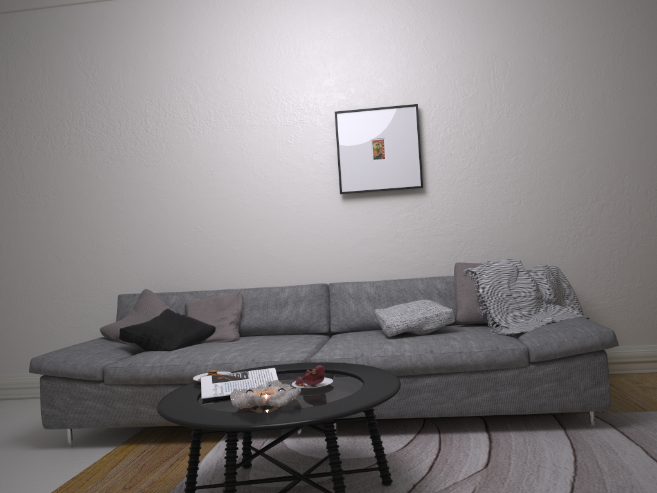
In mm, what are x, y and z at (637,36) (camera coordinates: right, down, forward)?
(2055, -1399, 3714)

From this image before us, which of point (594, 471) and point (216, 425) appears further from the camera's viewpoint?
point (594, 471)

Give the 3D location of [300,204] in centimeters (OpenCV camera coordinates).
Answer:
(-20, -30, 407)

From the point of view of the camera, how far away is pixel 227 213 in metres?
4.16

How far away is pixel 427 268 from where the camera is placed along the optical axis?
394 cm

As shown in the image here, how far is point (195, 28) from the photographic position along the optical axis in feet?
13.7

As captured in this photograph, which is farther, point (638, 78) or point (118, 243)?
point (118, 243)

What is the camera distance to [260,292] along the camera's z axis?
149 inches

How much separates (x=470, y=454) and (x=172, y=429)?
1725 millimetres

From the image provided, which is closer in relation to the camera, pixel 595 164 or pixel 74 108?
pixel 595 164

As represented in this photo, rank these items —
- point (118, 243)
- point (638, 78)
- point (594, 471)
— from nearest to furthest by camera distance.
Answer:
point (594, 471) < point (638, 78) < point (118, 243)

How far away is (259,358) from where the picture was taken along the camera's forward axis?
298 centimetres

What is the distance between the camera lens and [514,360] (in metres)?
2.74

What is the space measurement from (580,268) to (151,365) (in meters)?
2.78

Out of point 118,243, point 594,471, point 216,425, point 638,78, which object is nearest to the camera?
point 216,425

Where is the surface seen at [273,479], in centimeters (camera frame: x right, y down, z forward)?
(-22, 92, 226)

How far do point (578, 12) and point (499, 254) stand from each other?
1712 millimetres

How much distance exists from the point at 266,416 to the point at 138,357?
1534 mm

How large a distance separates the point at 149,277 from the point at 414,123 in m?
2.22

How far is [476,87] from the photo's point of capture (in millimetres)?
3879

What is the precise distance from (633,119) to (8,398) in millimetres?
4932

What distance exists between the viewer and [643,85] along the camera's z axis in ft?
12.2

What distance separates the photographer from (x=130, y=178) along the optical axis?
4.27 metres
